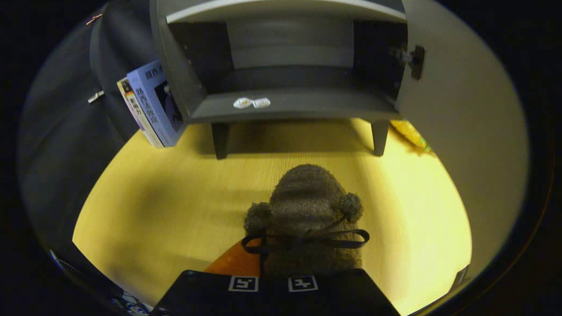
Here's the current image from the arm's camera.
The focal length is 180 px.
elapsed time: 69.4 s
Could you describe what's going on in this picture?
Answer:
A wide, fisheye view looks down on a pale wood-coloured surface with a small dark cabinet standing open on it. A fuzzy brown item with a dark ribbon sits near the gripper at the bottom, and a few books stand on the left.
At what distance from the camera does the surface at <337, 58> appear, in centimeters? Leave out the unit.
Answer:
41
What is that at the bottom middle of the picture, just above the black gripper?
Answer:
It's a fuzzy brown item, perhaps a plush toy, with a dark ribbon.
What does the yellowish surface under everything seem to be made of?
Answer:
It looks like pale wood or a wood-effect material.
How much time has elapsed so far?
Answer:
69.4 seconds have elapsed.
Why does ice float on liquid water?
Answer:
Ice floats because it is less dense than liquid water.
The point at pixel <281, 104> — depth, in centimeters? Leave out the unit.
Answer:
24
